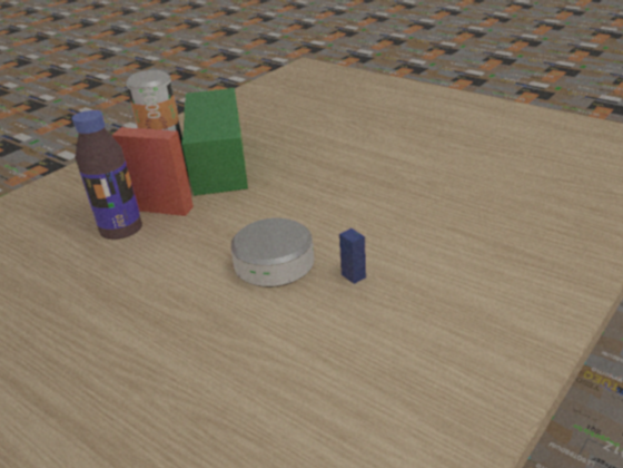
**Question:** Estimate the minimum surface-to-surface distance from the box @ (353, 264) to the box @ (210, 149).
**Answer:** 22 cm

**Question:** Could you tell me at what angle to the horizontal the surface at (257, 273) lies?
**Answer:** 90°

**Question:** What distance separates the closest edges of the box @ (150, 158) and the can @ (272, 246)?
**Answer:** 11 cm

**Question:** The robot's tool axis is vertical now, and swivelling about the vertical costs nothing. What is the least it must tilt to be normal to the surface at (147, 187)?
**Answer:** 90°

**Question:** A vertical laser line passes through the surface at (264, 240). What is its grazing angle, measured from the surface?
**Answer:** 90°

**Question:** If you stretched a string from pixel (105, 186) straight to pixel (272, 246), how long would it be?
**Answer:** 20 cm

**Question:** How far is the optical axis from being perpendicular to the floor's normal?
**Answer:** 33°

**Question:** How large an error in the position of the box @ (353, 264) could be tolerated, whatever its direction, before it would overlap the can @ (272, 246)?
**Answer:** 3 cm

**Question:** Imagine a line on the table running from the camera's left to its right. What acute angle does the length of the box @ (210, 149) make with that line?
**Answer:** 82°

